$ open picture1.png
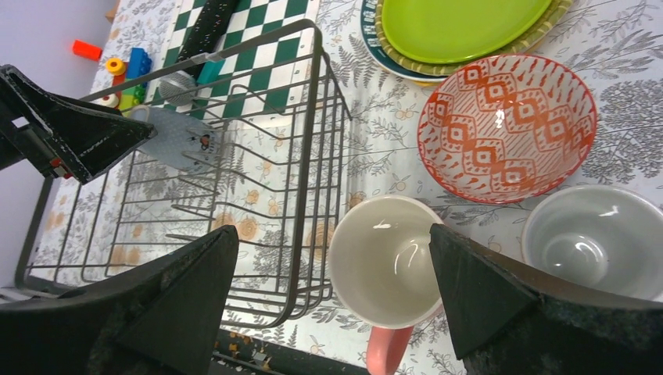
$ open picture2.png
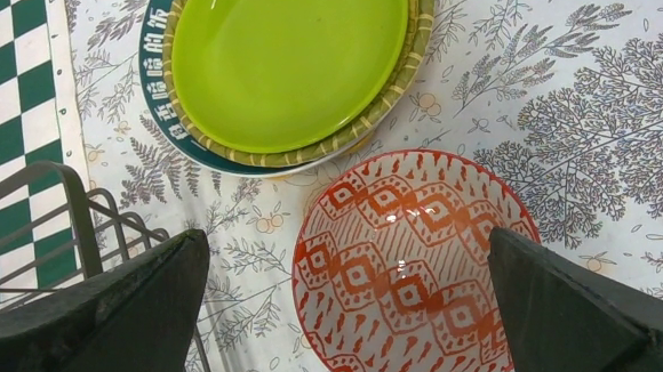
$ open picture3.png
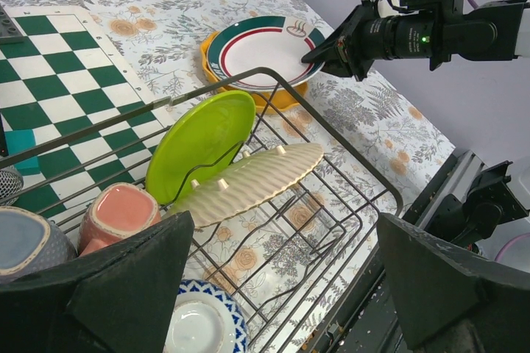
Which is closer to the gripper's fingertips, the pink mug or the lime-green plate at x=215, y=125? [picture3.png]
the pink mug
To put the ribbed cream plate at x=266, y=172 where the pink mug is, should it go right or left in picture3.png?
left
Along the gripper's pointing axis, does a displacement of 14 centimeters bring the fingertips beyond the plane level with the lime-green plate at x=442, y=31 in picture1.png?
nope
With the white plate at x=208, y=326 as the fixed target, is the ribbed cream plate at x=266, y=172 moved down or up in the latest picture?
down
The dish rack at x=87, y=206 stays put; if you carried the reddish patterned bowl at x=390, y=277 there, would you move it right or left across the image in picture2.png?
left
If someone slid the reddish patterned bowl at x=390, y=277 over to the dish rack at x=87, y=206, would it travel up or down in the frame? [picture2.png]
up
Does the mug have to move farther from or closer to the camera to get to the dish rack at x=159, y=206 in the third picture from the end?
farther
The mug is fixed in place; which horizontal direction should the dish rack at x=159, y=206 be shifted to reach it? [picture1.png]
right
